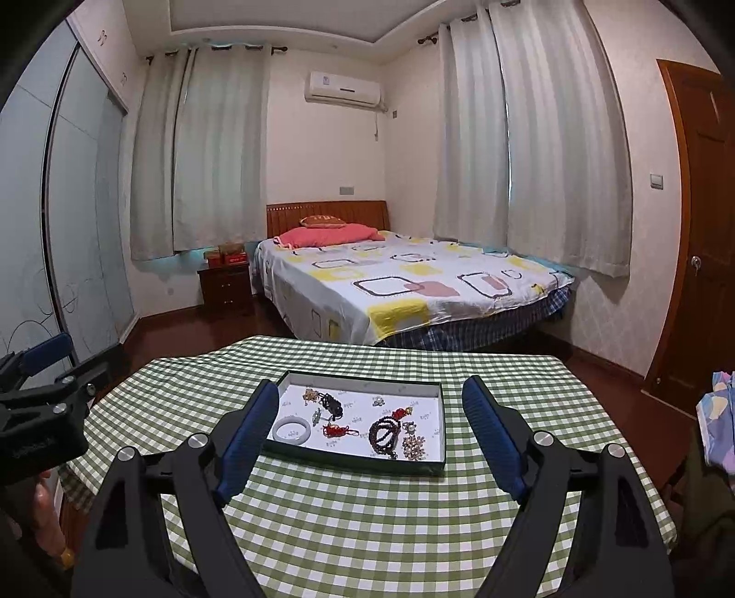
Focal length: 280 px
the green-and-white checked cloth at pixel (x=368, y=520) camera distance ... 1.0ft
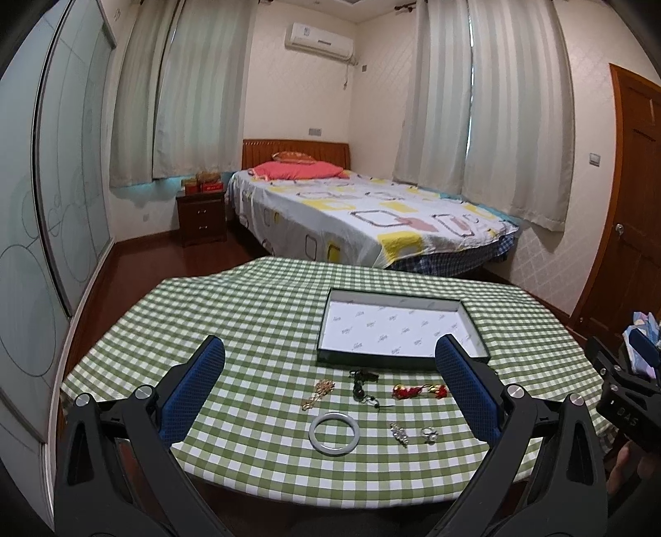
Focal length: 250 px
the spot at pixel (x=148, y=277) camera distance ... 5.1ft
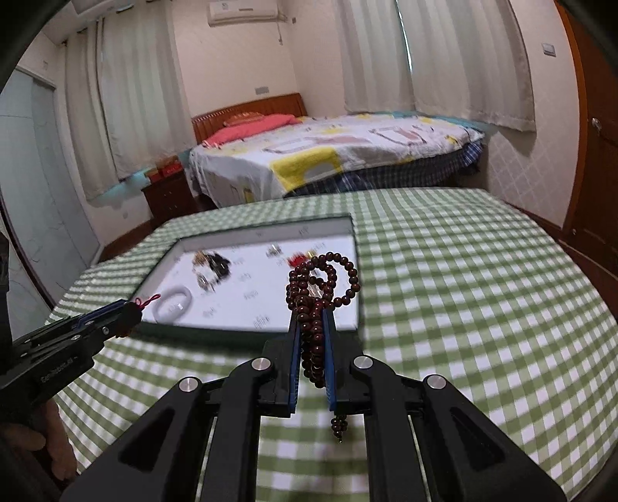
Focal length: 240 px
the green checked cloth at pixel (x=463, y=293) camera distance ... 0.8ft
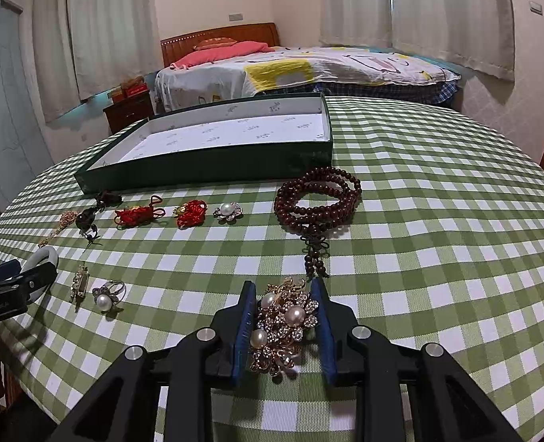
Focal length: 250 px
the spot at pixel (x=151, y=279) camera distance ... 0.5ft
